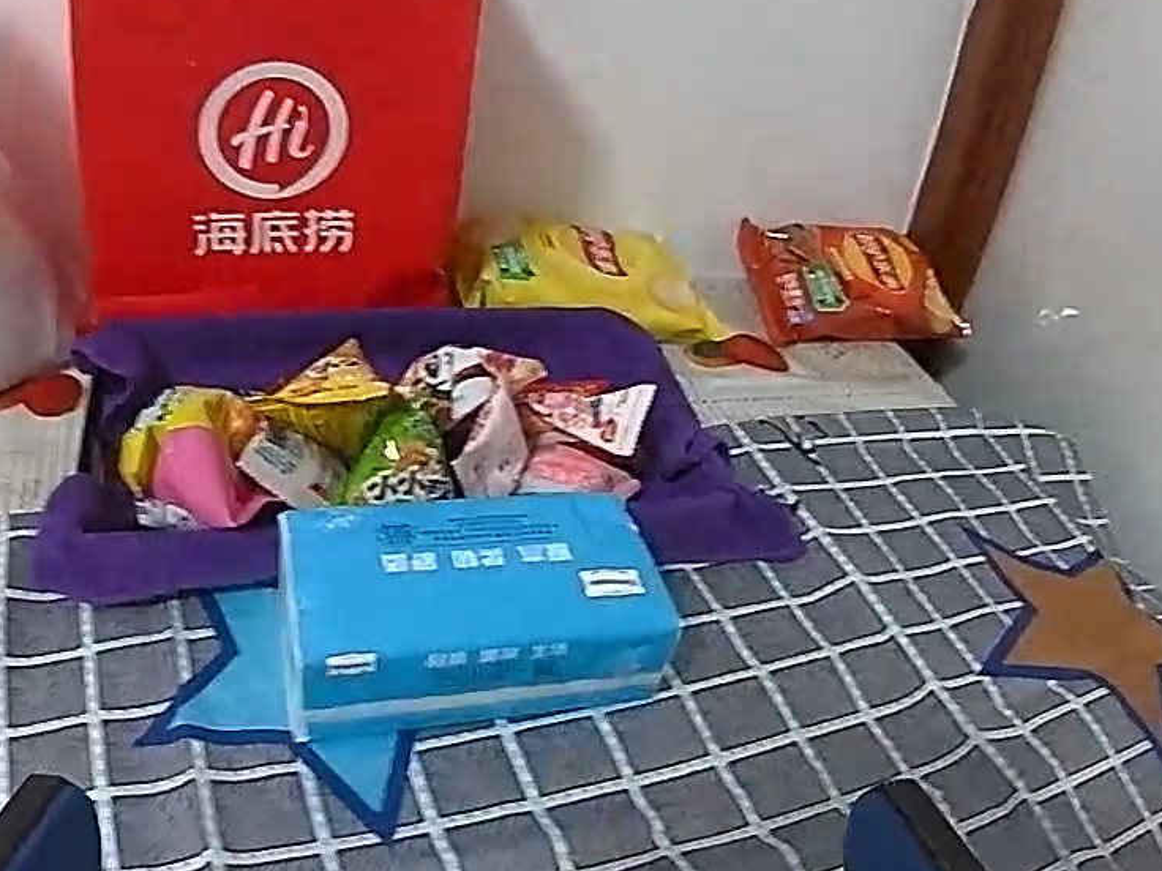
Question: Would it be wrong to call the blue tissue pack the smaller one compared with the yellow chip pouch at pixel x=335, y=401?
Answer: yes

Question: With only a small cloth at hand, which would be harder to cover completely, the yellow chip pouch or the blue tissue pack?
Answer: the blue tissue pack

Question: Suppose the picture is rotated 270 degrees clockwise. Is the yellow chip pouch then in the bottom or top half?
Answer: bottom

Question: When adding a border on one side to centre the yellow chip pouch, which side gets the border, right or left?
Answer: left

